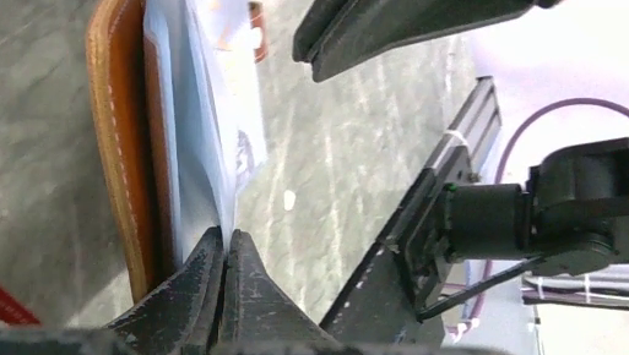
From the lens, the point at (471, 115) is about 60.2 cm away.
The point at (624, 230) and the point at (456, 153) sit about 17.7 cm from each other.
The distance of the point at (529, 261) from the point at (406, 113) is about 14.3 cm.
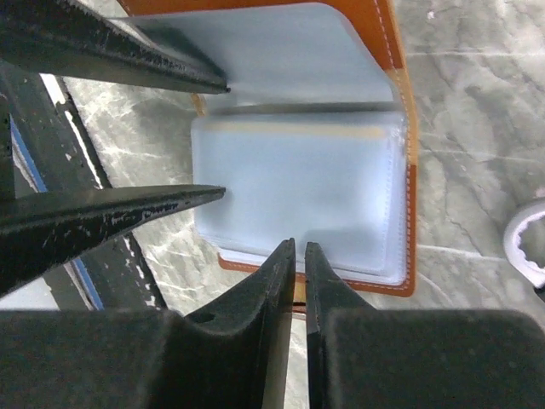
From the lens, the point at (140, 149) is about 22.1 cm away.
The point at (312, 274) and the point at (230, 248) sit about 8.6 cm from each other.
The distance of the point at (32, 144) from the point at (140, 149) is about 10.4 cm.
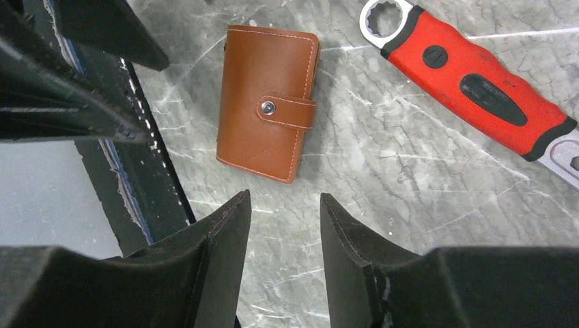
From the lens, the point at (231, 90) is about 22.2 cm away.
The point at (200, 202) and the point at (358, 112) sit about 17.1 cm from each other.
The distance of the point at (231, 90) from the point at (420, 248) is about 18.0 cm.
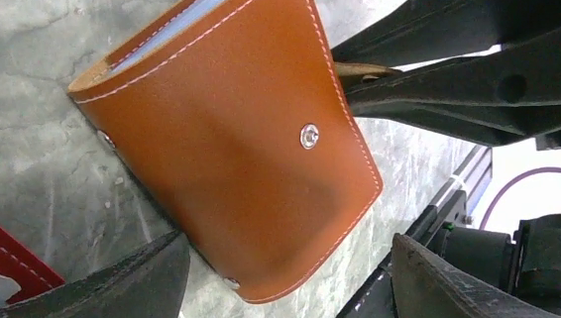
From the lens, the point at (49, 48) is about 11.7 cm away.
The point at (49, 48) and the point at (353, 77) sit about 10.0 cm from each other.
The distance of the point at (317, 207) from the point at (235, 53) is about 6.5 cm.
